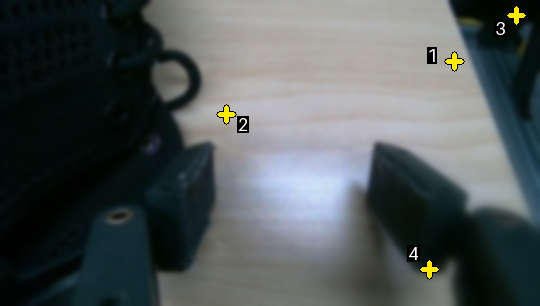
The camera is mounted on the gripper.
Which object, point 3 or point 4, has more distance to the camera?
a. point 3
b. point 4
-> a.
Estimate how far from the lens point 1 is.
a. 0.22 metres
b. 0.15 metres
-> b.
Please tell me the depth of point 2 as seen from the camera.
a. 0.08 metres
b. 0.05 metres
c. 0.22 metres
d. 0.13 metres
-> d.
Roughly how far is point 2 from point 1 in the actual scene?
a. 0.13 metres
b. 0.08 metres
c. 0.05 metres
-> a.
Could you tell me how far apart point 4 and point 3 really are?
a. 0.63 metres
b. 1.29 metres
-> b.
